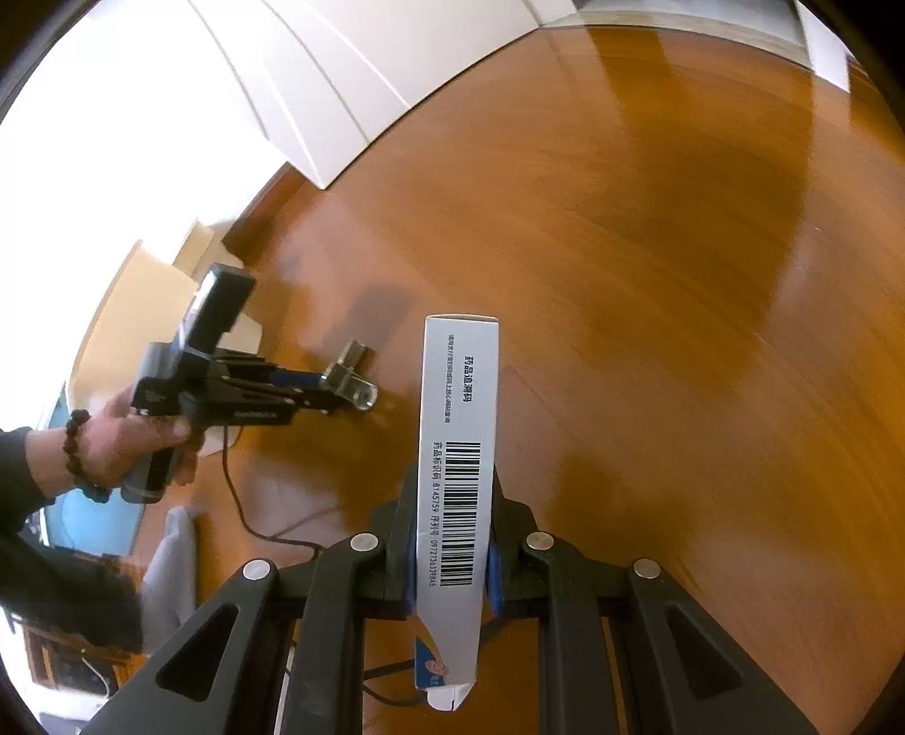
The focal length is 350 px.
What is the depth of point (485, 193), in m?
0.32
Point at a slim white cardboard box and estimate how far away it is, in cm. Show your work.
Location: (460, 376)
Endpoints: (417, 510), (490, 514)
Apparent size = √((490 - 417)² + (514 - 510)²) = 73 px
True size ≈ 1.8 cm
Distance from the camera = focal length · true size / apparent size = 350 · 1.8 / 73 = 8.6 cm
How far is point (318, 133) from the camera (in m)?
0.54
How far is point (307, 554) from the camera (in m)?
0.27
